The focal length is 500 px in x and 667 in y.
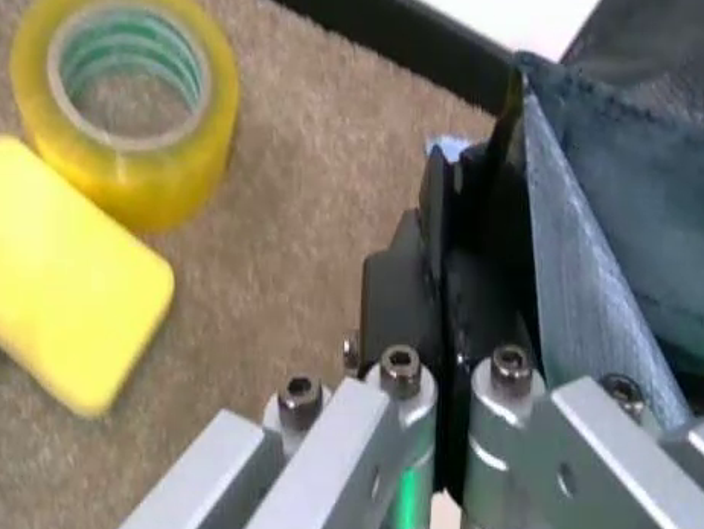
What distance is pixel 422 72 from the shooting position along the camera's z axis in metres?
0.434

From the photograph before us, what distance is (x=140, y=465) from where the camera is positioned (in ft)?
0.890

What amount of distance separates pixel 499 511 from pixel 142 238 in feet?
0.879

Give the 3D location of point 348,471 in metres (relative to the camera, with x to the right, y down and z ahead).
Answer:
(0.000, 0.022, 0.070)

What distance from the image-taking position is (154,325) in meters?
0.275

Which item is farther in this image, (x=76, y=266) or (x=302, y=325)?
(x=302, y=325)

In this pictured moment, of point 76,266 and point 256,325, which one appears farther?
point 256,325

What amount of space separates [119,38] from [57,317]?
14.4 centimetres

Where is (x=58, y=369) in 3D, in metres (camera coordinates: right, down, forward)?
(-0.143, 0.038, 0.251)

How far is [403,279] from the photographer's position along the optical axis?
0.116 m

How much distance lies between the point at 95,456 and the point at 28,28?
0.183 meters

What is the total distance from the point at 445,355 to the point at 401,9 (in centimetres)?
34.4

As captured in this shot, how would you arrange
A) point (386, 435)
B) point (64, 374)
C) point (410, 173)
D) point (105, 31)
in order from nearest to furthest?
point (386, 435) → point (64, 374) → point (105, 31) → point (410, 173)

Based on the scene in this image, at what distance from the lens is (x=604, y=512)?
69 millimetres

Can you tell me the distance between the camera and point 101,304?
26.3cm

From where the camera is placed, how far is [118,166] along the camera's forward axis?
0.277 metres

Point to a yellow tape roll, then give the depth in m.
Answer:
(124, 95), 0.332 m

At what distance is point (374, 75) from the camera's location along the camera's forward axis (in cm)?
42.0

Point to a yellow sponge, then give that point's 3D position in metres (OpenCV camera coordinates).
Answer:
(34, 270), at (-0.158, 0.002, 0.255)
